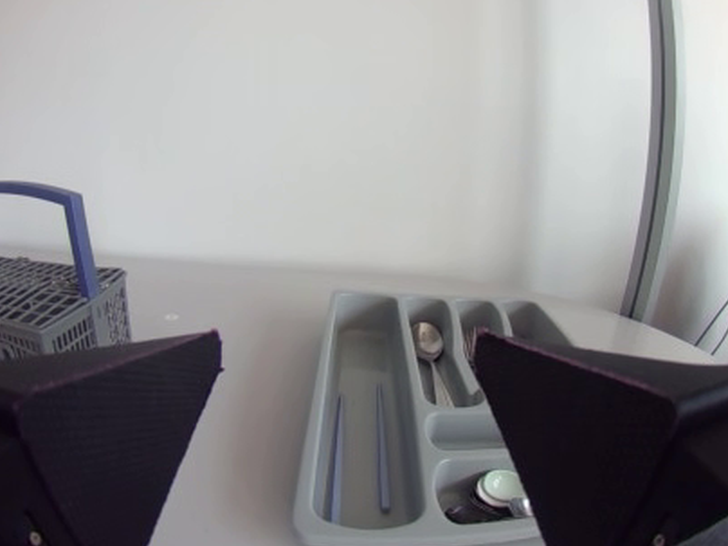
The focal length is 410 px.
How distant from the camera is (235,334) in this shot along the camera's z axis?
52.0cm

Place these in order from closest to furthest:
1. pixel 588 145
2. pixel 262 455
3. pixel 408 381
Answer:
pixel 262 455 → pixel 408 381 → pixel 588 145

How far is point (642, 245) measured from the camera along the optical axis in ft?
2.033

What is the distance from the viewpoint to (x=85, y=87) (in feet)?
2.217

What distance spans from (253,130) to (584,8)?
77.9cm

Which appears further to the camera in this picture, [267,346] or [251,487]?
[267,346]

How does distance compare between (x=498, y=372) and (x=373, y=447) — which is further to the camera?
(x=373, y=447)

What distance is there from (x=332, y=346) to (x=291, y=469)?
143 mm

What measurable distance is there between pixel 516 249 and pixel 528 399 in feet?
2.683

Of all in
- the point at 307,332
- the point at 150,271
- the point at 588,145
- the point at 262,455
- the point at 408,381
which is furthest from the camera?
the point at 588,145

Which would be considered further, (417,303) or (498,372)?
(417,303)

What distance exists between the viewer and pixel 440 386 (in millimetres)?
421

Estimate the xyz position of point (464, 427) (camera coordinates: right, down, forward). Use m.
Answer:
(0.083, 0.130, 0.319)

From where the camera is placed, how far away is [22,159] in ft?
2.326

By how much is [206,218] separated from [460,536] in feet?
2.429

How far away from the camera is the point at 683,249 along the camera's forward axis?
0.846 m

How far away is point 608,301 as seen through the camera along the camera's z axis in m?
0.893

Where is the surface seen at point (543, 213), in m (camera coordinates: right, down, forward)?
(0.386, -0.122, 0.816)

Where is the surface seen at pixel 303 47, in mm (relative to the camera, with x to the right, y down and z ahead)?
(-114, -427, 691)

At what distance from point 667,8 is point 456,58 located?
437 millimetres

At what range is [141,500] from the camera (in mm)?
62

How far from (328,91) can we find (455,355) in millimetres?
542

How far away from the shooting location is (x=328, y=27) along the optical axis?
2.233 feet
